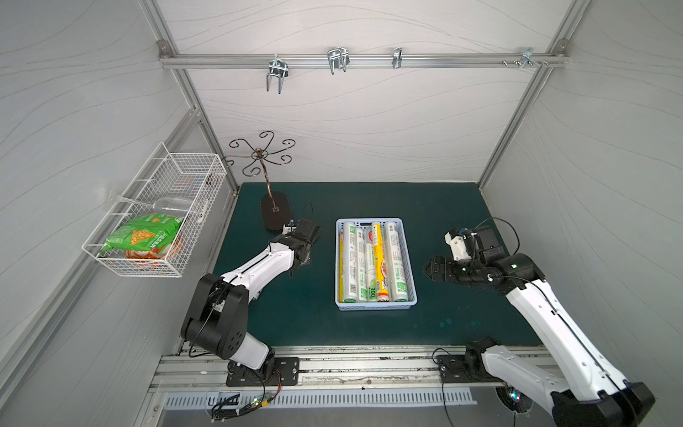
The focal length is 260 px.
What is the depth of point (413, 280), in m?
0.845
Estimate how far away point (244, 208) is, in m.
1.136
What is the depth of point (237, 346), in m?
0.466
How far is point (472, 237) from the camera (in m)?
0.587
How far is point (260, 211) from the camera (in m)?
1.116
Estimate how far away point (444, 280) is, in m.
0.657
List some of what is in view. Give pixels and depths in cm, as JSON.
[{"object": "yellow wrap roll right of group", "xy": [340, 234], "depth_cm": 101.9}, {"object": "white green grape wrap roll", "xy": [362, 235], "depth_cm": 100.8}]
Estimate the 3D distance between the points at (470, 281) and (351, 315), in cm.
40.5
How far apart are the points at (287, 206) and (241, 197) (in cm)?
23.8
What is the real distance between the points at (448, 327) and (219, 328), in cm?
69.2
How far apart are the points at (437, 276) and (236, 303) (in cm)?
48.7
